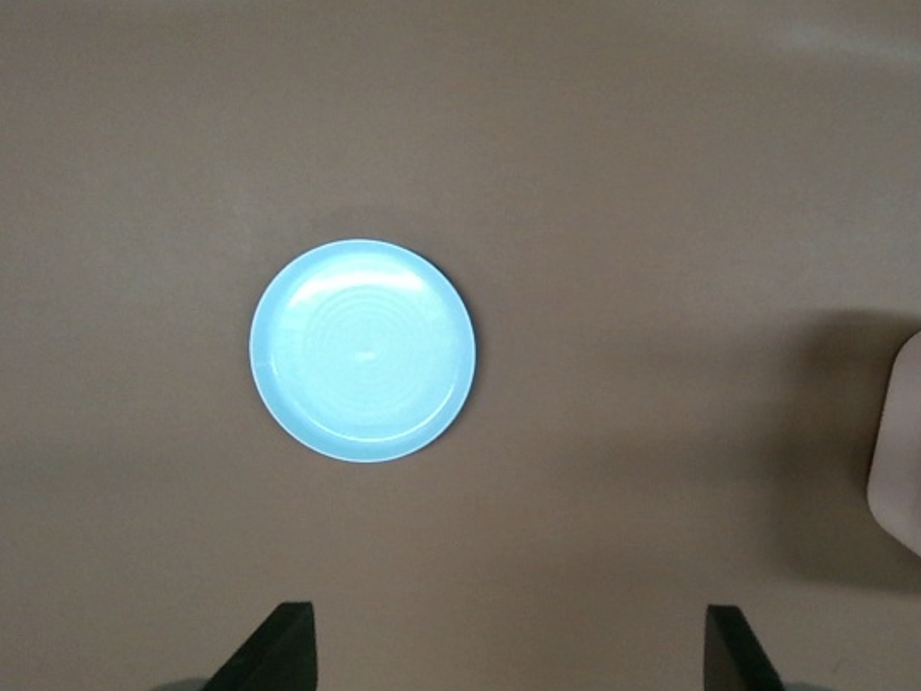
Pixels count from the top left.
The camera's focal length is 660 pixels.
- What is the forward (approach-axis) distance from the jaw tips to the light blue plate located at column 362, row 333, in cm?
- 40.4 cm
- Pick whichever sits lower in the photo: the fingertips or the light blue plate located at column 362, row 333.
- the fingertips
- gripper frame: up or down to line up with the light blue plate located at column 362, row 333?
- up
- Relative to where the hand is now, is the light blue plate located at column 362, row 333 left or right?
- left
